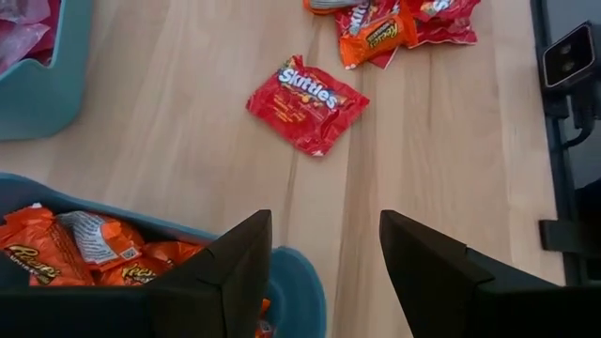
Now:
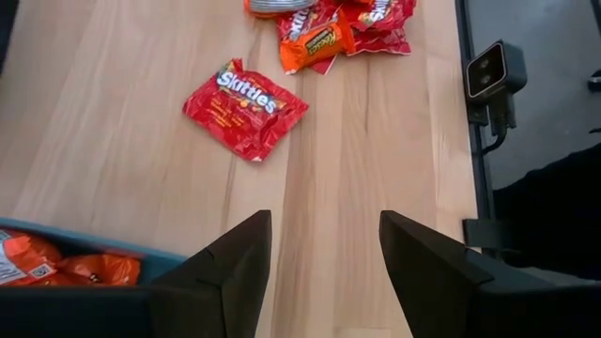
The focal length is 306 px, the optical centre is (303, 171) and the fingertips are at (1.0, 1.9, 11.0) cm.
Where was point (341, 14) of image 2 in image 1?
[402, 5]
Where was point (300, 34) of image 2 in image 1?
[360, 28]
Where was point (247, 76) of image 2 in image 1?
[308, 72]
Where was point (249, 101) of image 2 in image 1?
[311, 96]
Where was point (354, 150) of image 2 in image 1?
[417, 146]
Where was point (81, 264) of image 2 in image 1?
[159, 249]
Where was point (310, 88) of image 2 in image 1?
[370, 82]
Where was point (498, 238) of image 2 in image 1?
[581, 242]
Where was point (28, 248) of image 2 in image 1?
[120, 232]
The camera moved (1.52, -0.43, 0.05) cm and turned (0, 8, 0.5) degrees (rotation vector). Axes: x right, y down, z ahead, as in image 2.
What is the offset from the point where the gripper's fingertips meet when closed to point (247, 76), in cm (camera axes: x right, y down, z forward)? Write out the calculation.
Same point in image 1: (308, 72)
Lens distortion: small
With the camera's turn undone = (308, 72) rotated by (0, -8, -0.5) degrees = (264, 71)
Parallax in x = 264 − 247 = 17 px
Pixels from centre = 264 − 303 = -39 px
Depth = (focal length × move right − pixels from centre × move ahead) ÷ parallax = (306 × 1.52 − (-39) × 0.05) ÷ 17 = (465.12 − (-1.95)) ÷ 17 = 467.07 ÷ 17 = 27.5 cm
Right of the camera = (x − centre x) × depth ÷ focal length = (247 − 303) × 27.5 ÷ 306 = -5.0 cm
Down from the camera = (y − centre y) × depth ÷ focal length = (76 − 171) × 27.5 ÷ 306 = -8.5 cm
Offset = (right, down, depth) − fingertips = (-5.0, -8.5, 27.5) − (1.0, 1.9, 11.0) = (-6.0, -10.4, 16.5) cm
Between the fingers? no
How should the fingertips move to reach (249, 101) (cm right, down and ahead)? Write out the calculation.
Same point in image 1: (311, 96)
Lens distortion: small
With the camera's turn undone = (311, 96) rotated by (0, -8, -0.5) degrees = (267, 96)
Parallax in x = 267 − 249 = 18 px
Pixels from centre = 267 − 303 = -36 px
Depth = (focal length × move right − pixels from centre × move ahead) ÷ parallax = (306 × 1.52 − (-36) × 0.05) ÷ 18 = (465.12 − (-1.8)) ÷ 18 = 466.92 ÷ 18 = 25.9 cm
Right of the camera = (x − centre x) × depth ÷ focal length = (249 − 303) × 25.9 ÷ 306 = -4.6 cm
Down from the camera = (y − centre y) × depth ÷ focal length = (101 − 171) × 25.9 ÷ 306 = -5.9 cm
Offset = (right, down, depth) − fingertips = (-4.6, -5.9, 25.9) − (1.0, 1.9, 11.0) = (-5.6, -7.8, 14.9) cm
Between the fingers? no
